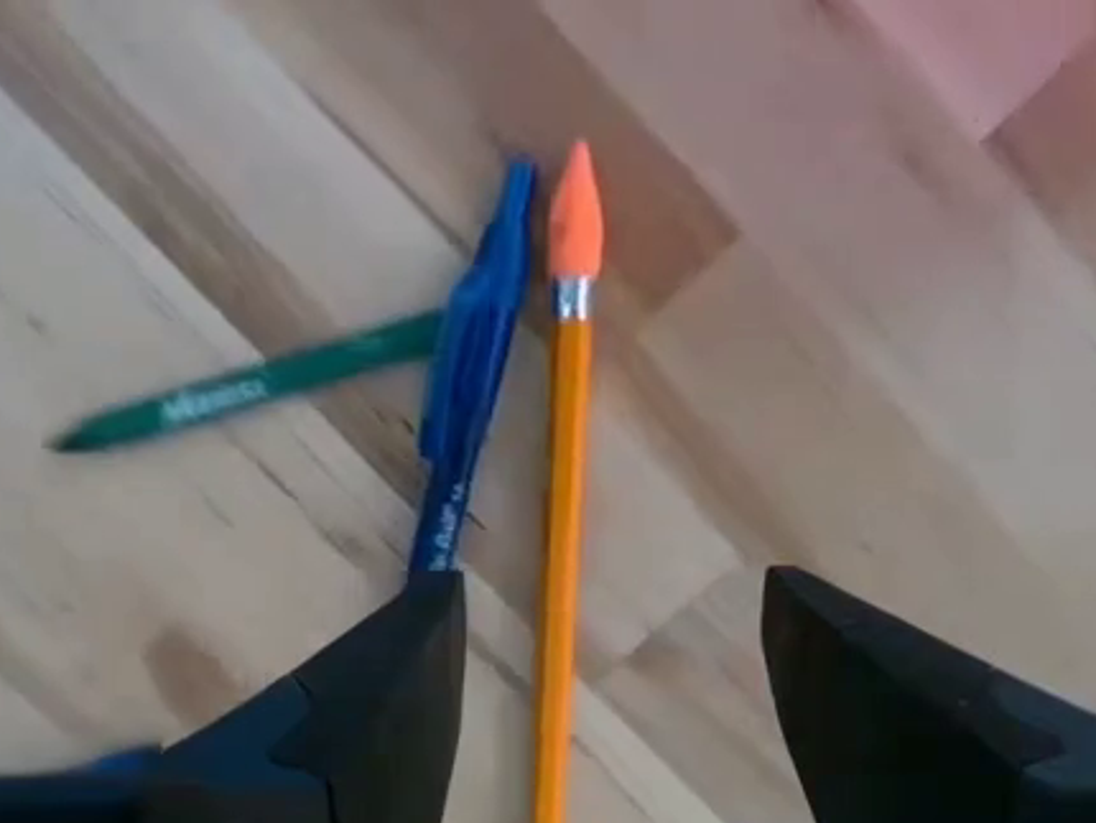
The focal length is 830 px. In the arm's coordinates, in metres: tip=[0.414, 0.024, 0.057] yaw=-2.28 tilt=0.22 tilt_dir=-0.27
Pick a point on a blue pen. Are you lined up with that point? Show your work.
Blue pen: pixel (475, 357)
Spot straight below the gripper: (626, 502)
Error right in the image ≈ -0.031 m
Error up in the image ≈ 0.030 m
Image right, in the arm's axes = (cos(yaw), sin(yaw)) = (cos(-2.28), sin(-2.28)) = (-0.651, -0.759)
Image up, in the arm's axes = (-sin(yaw), cos(yaw)) = (0.759, -0.651)
Move = error right * image right + error up * image up = -0.031 * (-0.651, -0.759) + 0.030 * (0.759, -0.651) = (0.043, 0.004) m
New position = tip + move = (0.414, 0.024) + (0.043, 0.004) = (0.457, 0.028) m
Length of the move = sqrt(0.043^2 + 0.004^2) = 0.043 m
Lined up (within 0.02 m)? 0.043 >= 0.02, so no
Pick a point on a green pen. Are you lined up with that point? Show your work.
Green pen: pixel (248, 383)
Spot straight below the gripper: (626, 502)
Error right in the image ≈ -0.078 m
Error up in the image ≈ 0.024 m
Image right, in the arm's axes = (cos(yaw), sin(yaw)) = (cos(-2.28), sin(-2.28)) = (-0.651, -0.759)
Image up, in the arm's axes = (-sin(yaw), cos(yaw)) = (0.759, -0.651)
Move = error right * image right + error up * image up = -0.078 * (-0.651, -0.759) + 0.024 * (0.759, -0.651) = (0.069, 0.044) m
New position = tip + move = (0.414, 0.024) + (0.069, 0.044) = (0.483, 0.068) m
Length of the move = sqrt(0.069^2 + 0.044^2) = 0.082 m
Lined up (within 0.02 m)? 0.082 >= 0.02, so no
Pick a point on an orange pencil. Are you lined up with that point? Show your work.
Orange pencil: pixel (562, 533)
Spot straight below the gripper: (626, 502)
Error right in the image ≈ -0.013 m
Error up in the image ≈ -0.006 m
Image right, in the arm's axes = (cos(yaw), sin(yaw)) = (cos(-2.28), sin(-2.28)) = (-0.651, -0.759)
Image up, in the arm's axes = (-sin(yaw), cos(yaw)) = (0.759, -0.651)
Move = error right * image right + error up * image up = -0.013 * (-0.651, -0.759) + (-0.006) * (0.759, -0.651) = (0.004, 0.014) m
New position = tip + move = (0.414, 0.024) + (0.004, 0.014) = (0.418, 0.038) m
Length of the move = sqrt(0.004^2 + 0.014^2) = 0.015 m
Lined up (within 0.02 m)? 0.015 < 0.02, so yes
